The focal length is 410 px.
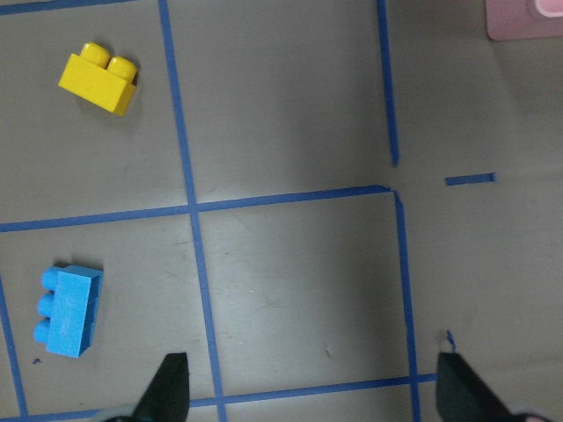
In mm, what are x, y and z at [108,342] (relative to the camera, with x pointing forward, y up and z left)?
(490, -156, 211)

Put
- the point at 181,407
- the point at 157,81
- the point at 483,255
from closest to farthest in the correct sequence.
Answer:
the point at 181,407, the point at 157,81, the point at 483,255

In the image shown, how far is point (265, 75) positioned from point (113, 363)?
1.269 feet

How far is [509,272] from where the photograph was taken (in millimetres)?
490

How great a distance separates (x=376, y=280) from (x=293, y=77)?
0.256 m

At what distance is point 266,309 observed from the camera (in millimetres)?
490

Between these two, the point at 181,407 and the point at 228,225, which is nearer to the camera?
the point at 181,407

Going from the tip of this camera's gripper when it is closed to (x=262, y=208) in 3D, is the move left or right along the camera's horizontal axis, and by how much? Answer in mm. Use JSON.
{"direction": "left", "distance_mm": 37}

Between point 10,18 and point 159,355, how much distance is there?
0.420 metres

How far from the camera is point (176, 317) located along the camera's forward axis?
48.8 cm

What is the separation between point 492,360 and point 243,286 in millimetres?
320

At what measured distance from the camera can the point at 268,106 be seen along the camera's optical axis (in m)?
0.463

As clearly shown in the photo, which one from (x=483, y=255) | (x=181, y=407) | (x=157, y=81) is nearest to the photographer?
(x=181, y=407)

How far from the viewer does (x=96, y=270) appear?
0.479m

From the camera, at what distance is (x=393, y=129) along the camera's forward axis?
0.469 metres

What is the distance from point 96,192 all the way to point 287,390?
329 mm

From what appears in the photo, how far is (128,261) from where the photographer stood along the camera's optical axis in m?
0.480

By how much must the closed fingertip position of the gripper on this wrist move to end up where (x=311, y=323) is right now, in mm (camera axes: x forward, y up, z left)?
(332, -76, -21)

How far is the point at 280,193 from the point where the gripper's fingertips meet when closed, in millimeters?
325

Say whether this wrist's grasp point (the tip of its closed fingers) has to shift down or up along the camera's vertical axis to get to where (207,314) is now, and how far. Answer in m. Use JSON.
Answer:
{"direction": "down", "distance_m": 0.064}

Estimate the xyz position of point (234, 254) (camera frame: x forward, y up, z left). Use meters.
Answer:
(0.481, -0.049, 0.058)

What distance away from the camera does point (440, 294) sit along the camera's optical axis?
19.36 inches

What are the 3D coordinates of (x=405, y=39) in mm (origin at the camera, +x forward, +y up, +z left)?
(458, 195, -137)

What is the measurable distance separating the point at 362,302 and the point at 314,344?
77 millimetres

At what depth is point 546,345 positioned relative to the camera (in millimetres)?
502

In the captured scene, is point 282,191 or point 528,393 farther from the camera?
point 528,393

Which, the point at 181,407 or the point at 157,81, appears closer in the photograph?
the point at 181,407
